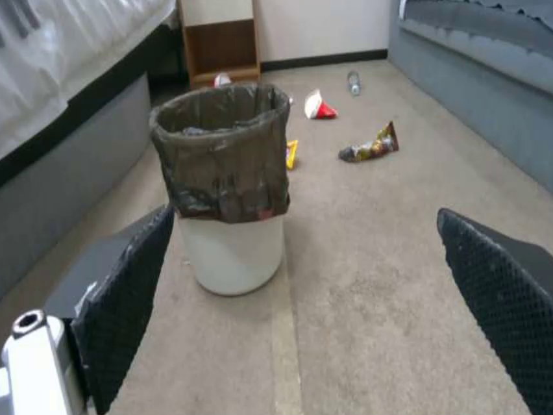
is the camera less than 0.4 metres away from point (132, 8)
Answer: No
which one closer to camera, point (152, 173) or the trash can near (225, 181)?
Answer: The trash can near (225, 181)
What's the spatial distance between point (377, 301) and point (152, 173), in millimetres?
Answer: ~799 millimetres
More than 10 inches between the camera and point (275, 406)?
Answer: Yes
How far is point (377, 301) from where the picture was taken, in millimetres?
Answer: ~570 millimetres
